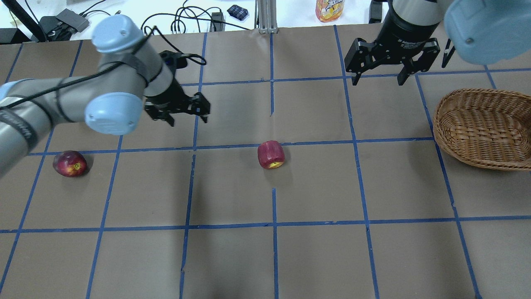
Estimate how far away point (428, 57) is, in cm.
49.8
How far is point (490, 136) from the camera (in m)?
0.838
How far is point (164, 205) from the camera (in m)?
0.828
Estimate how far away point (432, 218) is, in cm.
77.1
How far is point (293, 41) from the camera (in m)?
1.047
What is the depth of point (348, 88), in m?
0.952
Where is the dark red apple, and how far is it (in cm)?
(69, 163), 82.2 cm
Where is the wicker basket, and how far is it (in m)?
(487, 127), 0.851 m
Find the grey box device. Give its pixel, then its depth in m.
(62, 27), 1.228 m
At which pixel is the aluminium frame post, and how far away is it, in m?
(265, 11), 0.980 m
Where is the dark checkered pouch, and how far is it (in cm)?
(240, 13), 120.5 cm
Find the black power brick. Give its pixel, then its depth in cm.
(216, 16), 121.1 cm
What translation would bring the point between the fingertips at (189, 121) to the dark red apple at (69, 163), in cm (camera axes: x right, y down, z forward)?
-35.5, 11.6, 5.6
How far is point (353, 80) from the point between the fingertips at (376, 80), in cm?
5.2
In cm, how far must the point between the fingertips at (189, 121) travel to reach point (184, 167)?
17.1
